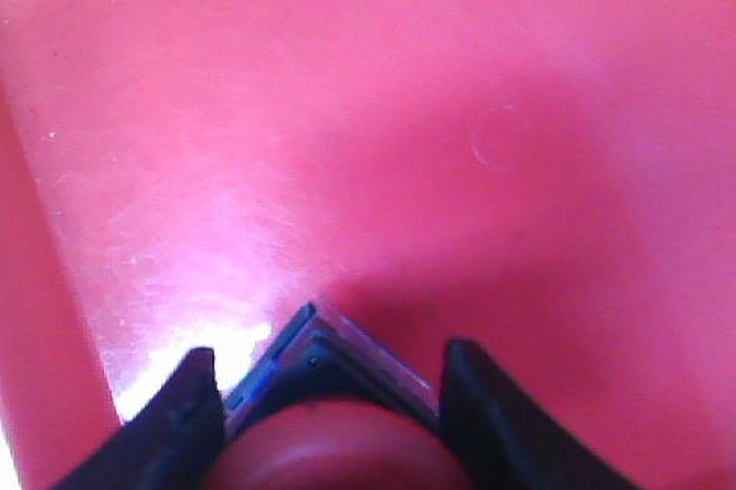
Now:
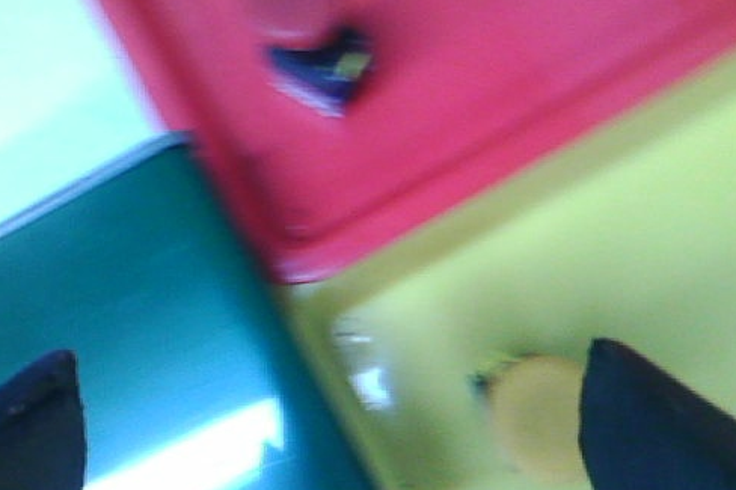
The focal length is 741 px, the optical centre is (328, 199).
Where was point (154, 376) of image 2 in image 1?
out of view
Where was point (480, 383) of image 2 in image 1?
out of view
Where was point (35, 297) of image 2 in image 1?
out of view
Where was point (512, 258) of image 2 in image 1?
out of view
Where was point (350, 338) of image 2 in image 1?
out of view
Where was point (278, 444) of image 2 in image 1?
out of view
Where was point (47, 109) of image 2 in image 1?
out of view
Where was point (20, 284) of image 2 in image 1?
out of view
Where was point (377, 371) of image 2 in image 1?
out of view
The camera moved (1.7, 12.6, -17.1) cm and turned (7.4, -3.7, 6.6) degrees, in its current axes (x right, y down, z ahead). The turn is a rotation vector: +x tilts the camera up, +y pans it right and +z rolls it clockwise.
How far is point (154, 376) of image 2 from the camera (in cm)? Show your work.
Same point in image 1: out of view, so can't triangulate
Depth: about 25.1 cm
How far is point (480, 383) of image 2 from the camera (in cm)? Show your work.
Same point in image 1: out of view, so can't triangulate
Depth: about 27.5 cm
